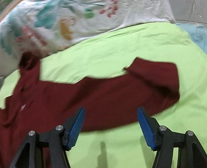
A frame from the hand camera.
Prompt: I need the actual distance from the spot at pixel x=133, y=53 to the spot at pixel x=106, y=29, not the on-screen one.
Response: 25.2 centimeters

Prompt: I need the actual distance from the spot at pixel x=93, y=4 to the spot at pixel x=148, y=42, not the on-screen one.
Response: 34.4 centimeters

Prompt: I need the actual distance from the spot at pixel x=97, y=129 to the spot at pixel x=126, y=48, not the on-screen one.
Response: 29.0 centimeters

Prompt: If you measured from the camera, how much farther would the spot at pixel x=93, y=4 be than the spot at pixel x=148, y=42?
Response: 5.9 centimeters

